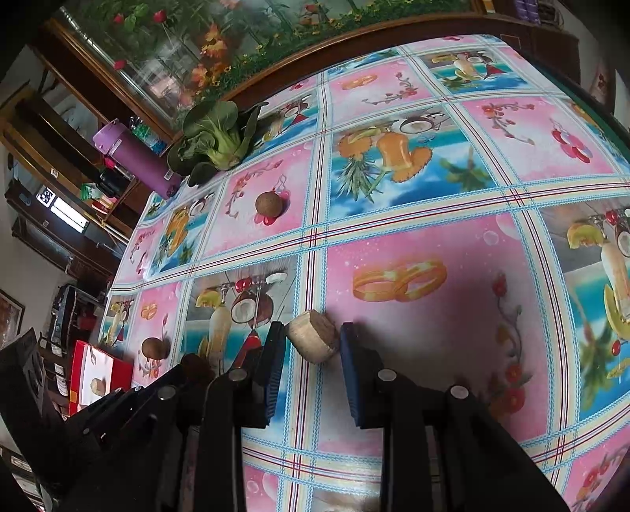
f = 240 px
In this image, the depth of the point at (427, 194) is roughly 0.142 meters.
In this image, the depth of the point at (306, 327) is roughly 0.117 meters.
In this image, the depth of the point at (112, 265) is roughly 2.723 meters.
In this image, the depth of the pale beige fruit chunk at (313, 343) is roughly 0.115 meters.
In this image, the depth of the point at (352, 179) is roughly 0.182 meters.
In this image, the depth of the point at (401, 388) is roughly 0.070 meters.
